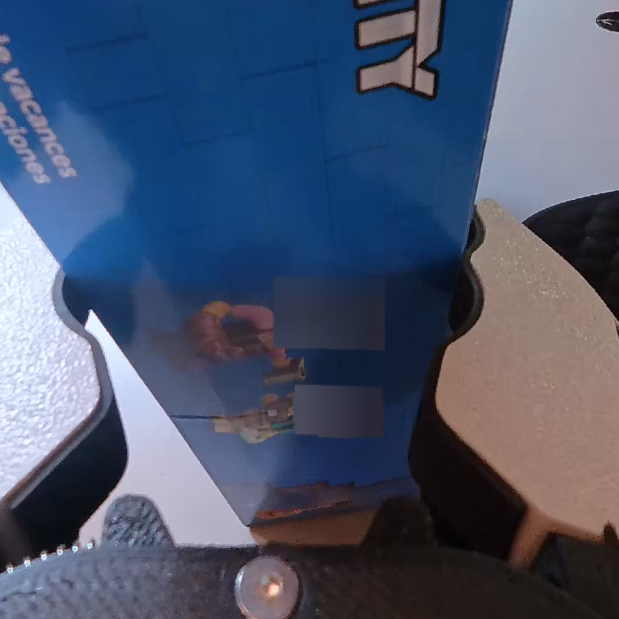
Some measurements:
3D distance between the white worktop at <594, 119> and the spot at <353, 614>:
404 millimetres.
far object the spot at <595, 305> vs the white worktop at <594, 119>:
The white worktop at <594, 119>.
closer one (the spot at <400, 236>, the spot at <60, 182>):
The spot at <60, 182>.
